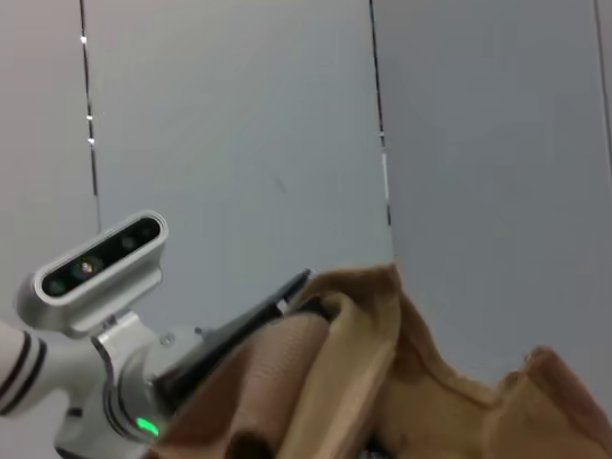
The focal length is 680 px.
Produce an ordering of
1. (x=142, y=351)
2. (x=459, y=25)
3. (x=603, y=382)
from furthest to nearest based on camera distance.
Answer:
(x=459, y=25), (x=603, y=382), (x=142, y=351)

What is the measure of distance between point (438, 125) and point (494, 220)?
15.0 cm

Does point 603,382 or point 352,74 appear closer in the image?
point 603,382

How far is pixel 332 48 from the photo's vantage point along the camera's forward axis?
36.19 inches

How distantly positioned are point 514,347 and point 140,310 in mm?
436

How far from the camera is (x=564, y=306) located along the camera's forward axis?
672 mm

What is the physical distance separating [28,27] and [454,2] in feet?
1.605

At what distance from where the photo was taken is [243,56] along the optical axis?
0.873 meters

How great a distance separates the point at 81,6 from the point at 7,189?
23.0cm

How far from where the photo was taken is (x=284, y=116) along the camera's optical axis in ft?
2.932

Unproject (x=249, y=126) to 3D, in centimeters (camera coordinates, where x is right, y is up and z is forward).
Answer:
(-7.3, 13.4, 87.6)

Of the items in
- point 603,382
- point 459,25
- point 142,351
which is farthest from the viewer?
point 459,25

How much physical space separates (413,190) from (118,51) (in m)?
0.409

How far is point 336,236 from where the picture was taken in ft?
3.026

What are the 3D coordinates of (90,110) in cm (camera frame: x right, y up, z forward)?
(-25.3, 14.0, 80.3)

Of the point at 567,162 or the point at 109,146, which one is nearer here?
the point at 567,162

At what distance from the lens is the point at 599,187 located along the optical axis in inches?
24.49

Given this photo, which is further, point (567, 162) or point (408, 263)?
point (408, 263)

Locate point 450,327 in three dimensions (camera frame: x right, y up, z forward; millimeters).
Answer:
(181, -122, 852)

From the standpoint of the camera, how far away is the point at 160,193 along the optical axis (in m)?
0.834

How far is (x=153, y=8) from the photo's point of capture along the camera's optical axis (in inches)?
32.75

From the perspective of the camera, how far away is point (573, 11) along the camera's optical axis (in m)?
0.633

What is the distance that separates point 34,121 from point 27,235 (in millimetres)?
129
